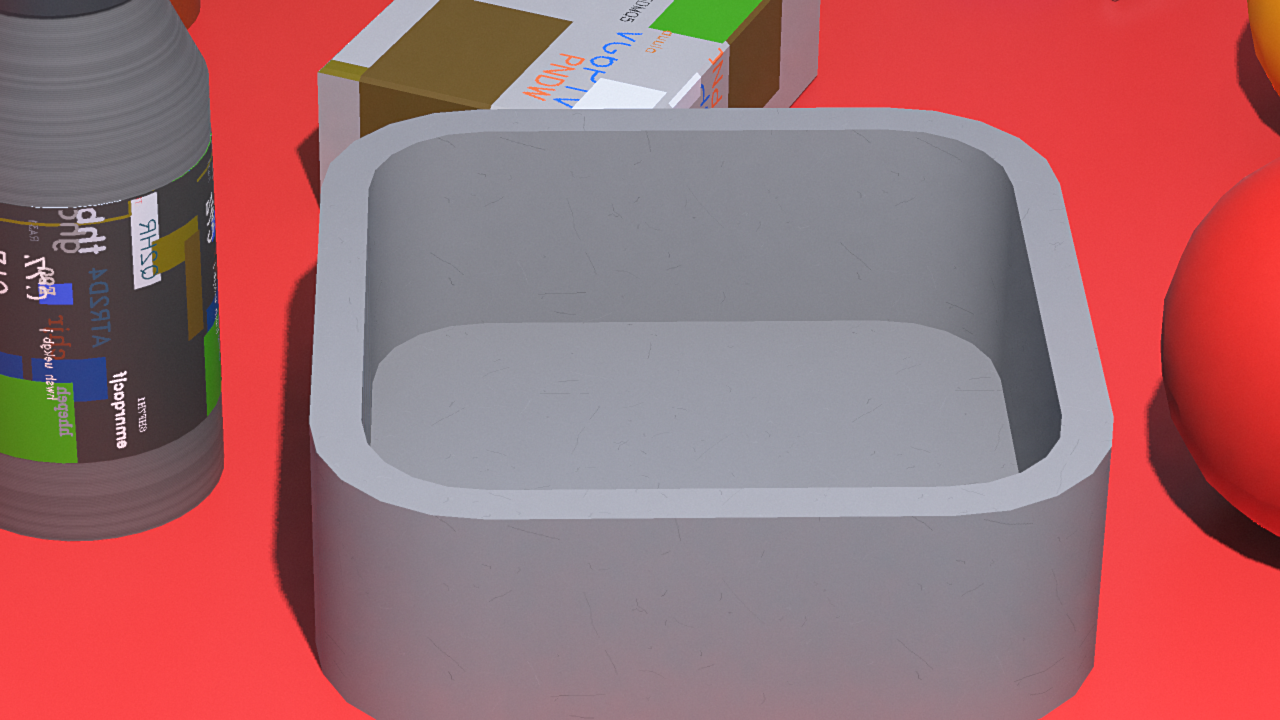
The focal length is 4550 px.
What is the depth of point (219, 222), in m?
0.819
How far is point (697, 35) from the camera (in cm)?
81.9
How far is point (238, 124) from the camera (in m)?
0.850
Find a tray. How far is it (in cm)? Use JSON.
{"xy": [703, 373], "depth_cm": 77.1}
